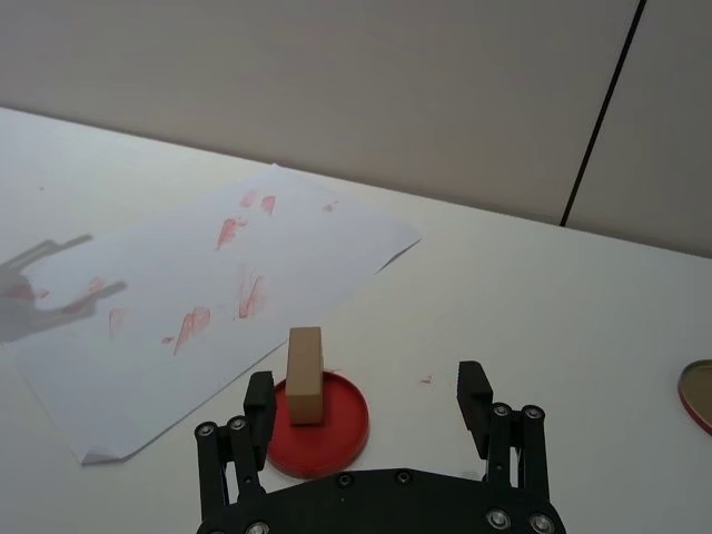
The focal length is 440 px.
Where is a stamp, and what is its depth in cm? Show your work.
Location: (303, 373)
Opposite edges: (304, 327), (304, 424)
Apparent span = 424 − 327 = 97 px
Actual span ≈ 5.4 cm
Distance from the camera = focal length × actual span / apparent span = 440 × 5.4 / 97 = 24.5 cm
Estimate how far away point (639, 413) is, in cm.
26.9
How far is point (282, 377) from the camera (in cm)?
28.3
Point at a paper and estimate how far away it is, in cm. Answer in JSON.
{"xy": [146, 335], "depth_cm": 30.8}
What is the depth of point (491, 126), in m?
0.404
